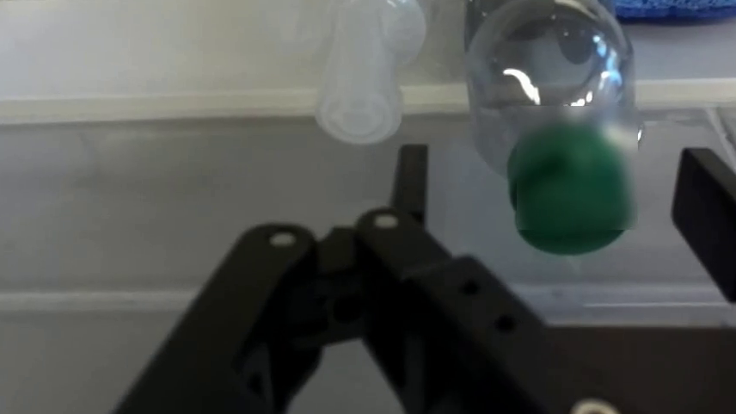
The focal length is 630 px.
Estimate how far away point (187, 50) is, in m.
0.325
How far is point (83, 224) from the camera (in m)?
0.252
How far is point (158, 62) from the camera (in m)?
0.317
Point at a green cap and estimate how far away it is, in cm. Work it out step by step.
Pixel: (570, 192)
Endpoints: (557, 124), (582, 253)
Size in the image = √((582 − 557)² + (253 − 124)²) = 131 px
Real size ≈ 3.3 cm
Depth = focal length × real size / size in the image = 630 × 3.3 / 131 = 15.9 cm
